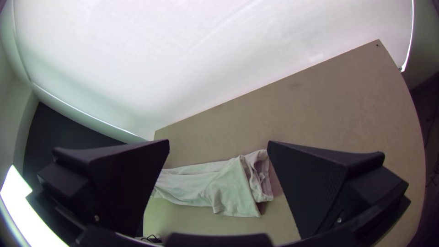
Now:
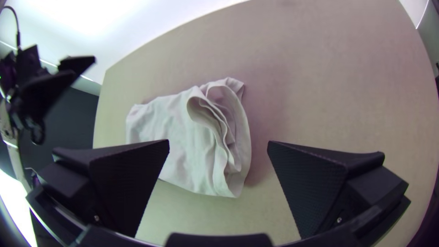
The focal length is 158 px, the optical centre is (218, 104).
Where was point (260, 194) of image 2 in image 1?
[281, 215]
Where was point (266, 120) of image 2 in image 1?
hidden
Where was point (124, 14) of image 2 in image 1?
[174, 93]
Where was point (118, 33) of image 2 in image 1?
[168, 105]
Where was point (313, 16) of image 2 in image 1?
[311, 95]
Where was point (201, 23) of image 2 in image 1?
[237, 104]
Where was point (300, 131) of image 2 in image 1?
hidden
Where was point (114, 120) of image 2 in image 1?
[169, 173]
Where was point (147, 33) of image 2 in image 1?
[193, 106]
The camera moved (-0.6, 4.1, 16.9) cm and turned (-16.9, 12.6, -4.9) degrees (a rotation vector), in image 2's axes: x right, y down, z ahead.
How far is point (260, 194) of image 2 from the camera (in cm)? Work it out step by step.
Same point in image 1: (281, 215)
Lens distortion: too large to triangulate
Depth by eye: about 19.7 cm
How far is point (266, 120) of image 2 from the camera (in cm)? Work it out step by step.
Same point in image 1: hidden, so can't triangulate
Depth by eye: about 22.1 cm
